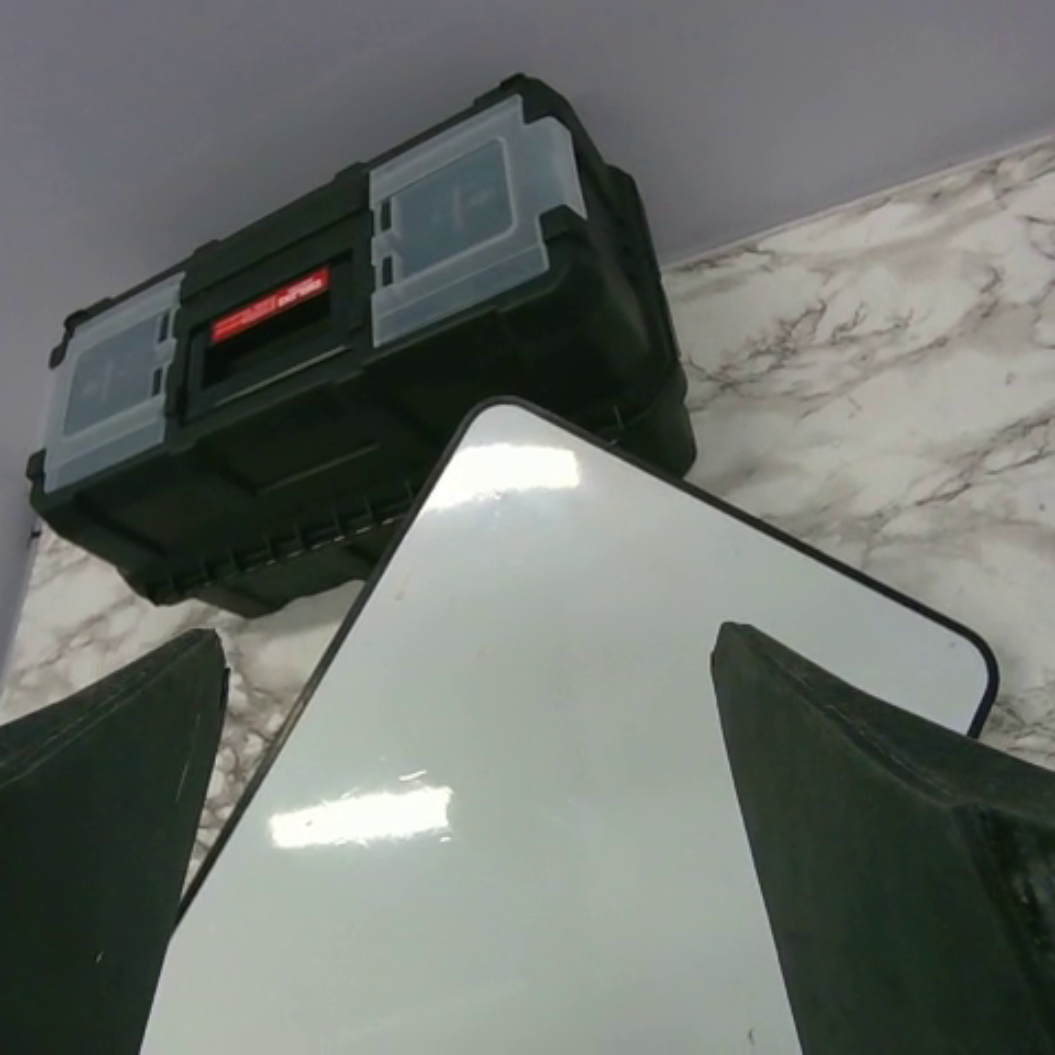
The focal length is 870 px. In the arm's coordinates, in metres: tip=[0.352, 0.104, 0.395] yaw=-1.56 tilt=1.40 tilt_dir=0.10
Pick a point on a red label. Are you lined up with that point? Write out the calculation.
Red label: at (308, 286)
Where the gripper would land if it went straight down: (827, 887)
Gap right in the picture ~ -0.202 m
Gap up in the picture ~ 0.320 m
Picture right, in the arm's axes = (cos(yaw), sin(yaw)) = (cos(-1.56), sin(-1.56)) = (0.011, -1.000)
Picture up, in the arm's axes = (-sin(yaw), cos(yaw)) = (1.000, 0.011)
Move = gap right * picture right + gap up * picture up = -0.202 * (0.011, -1.000) + 0.320 * (1.000, 0.011) = (0.318, 0.206) m
Target = tip + move = (0.352, 0.104) + (0.318, 0.206) = (0.670, 0.310) m
Distance to move = sqrt(0.318**2 + 0.206**2) = 0.379 m
Lined up (within 0.02 m)? 0.379 >= 0.02, so no
